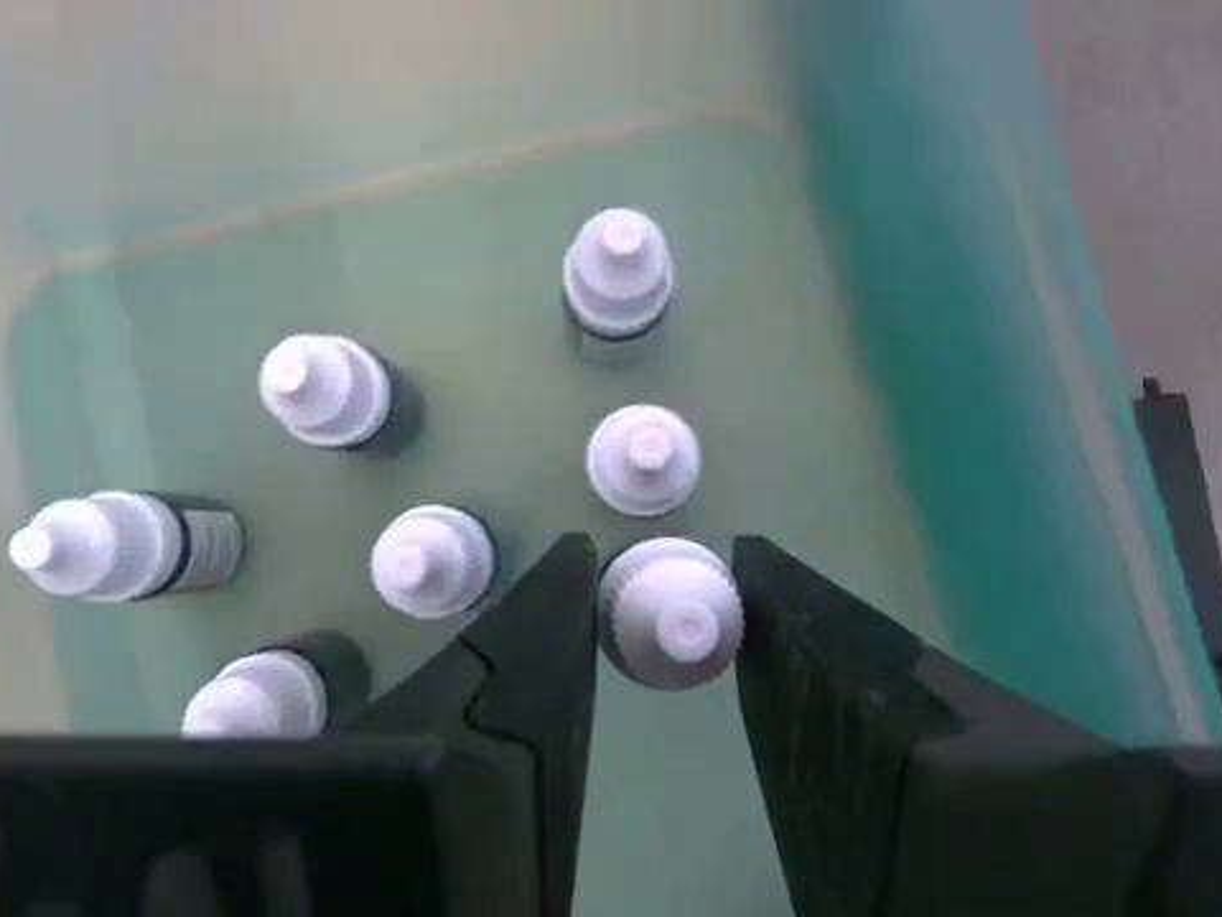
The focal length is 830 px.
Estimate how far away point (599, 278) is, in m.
0.121
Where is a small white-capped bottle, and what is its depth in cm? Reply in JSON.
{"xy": [115, 546], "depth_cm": 12.0}
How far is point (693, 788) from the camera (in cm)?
14.8
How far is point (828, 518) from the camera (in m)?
0.152
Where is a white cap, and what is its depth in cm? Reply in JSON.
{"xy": [324, 383], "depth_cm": 11.8}
